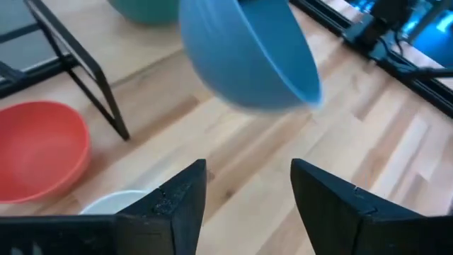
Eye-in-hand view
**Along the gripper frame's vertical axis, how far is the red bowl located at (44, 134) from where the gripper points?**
7.7 centimetres down

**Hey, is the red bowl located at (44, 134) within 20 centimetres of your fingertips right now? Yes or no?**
No

